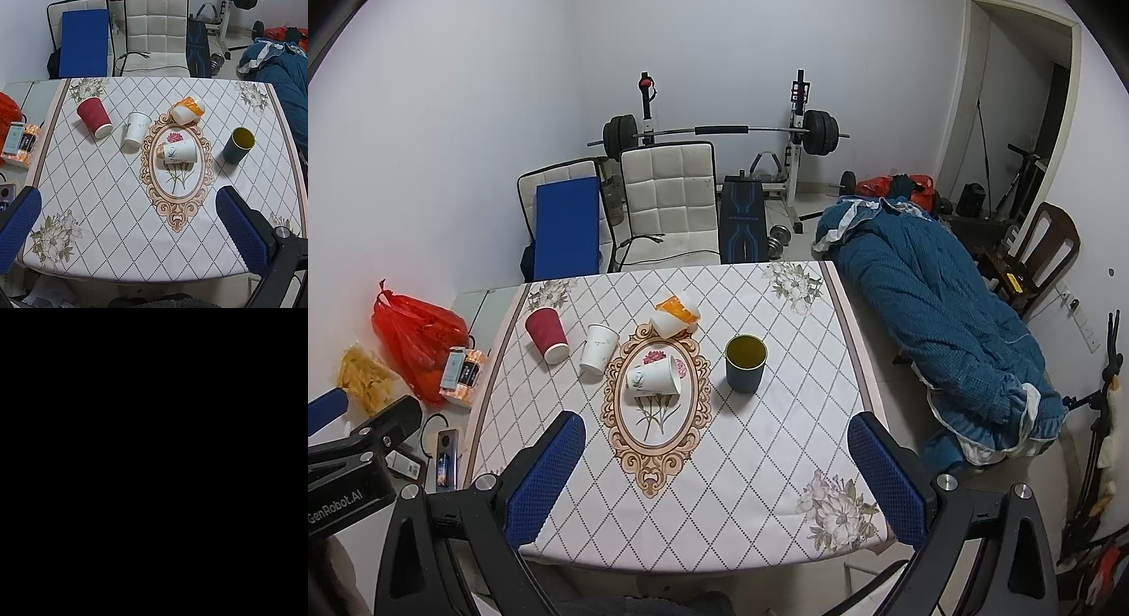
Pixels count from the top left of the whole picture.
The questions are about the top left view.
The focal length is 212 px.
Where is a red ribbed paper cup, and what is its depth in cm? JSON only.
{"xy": [94, 117], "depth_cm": 62.4}
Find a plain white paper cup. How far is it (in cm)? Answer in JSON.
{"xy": [136, 129], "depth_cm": 60.1}
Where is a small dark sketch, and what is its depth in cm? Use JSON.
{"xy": [177, 151], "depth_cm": 55.1}
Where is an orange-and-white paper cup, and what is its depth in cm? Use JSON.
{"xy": [189, 109], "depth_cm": 62.0}
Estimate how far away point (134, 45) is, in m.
1.347
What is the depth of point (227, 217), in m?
0.100
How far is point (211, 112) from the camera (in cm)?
68.9
